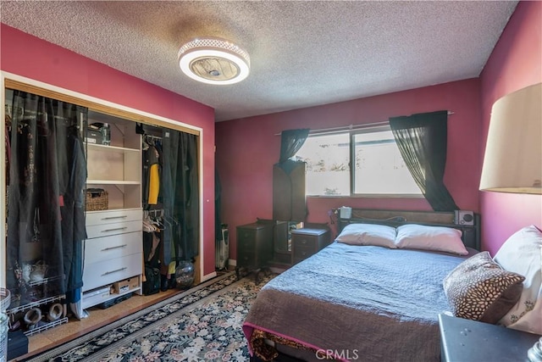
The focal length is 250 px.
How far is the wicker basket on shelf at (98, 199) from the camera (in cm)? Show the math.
Endpoints: (97, 188), (97, 210)
Actual size ≈ 25.2 cm
Apparent size = 210 − 188 = 22 px
Depth = focal length × actual size / apparent size = 250 × 25.2 / 22 = 286.4 cm
